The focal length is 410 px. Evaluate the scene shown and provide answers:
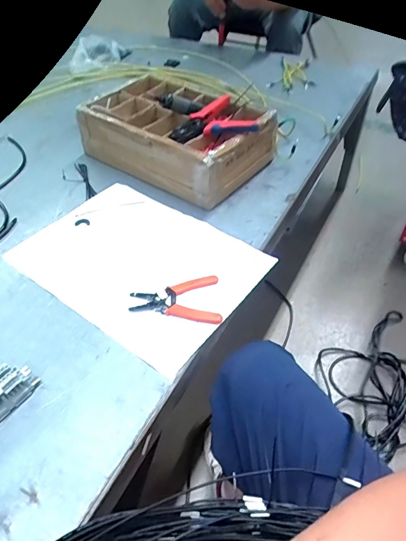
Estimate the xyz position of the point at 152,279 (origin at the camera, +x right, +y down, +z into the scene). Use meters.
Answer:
(-0.088, 0.016, 0.712)

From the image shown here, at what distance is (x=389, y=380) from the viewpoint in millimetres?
1065

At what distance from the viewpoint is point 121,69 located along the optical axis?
1.475m

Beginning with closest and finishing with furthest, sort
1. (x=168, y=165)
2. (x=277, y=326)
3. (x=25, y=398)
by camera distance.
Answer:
(x=25, y=398) → (x=168, y=165) → (x=277, y=326)

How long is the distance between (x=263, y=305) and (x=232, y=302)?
618mm

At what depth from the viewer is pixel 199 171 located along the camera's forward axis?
80.1 centimetres

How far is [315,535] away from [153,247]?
1.899 ft

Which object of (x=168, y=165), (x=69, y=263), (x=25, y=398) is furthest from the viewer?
(x=168, y=165)

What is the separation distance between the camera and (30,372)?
0.590 m

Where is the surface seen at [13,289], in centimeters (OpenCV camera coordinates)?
(-33.8, 3.4, 72.2)

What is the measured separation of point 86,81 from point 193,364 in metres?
1.233

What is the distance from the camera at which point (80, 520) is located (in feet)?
1.495

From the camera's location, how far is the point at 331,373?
110.1 cm

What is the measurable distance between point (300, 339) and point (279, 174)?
50.2 cm

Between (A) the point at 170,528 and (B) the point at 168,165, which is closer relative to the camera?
(A) the point at 170,528

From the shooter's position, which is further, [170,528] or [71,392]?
[71,392]

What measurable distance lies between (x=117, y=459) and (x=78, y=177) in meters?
0.675

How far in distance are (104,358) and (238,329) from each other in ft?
2.217

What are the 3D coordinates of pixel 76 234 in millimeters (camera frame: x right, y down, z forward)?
(-256, -73, 821)

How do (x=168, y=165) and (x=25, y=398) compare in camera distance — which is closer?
(x=25, y=398)

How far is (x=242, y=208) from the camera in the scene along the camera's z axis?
2.895 feet

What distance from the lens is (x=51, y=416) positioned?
0.545 metres

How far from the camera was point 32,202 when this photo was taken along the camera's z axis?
35.55 inches
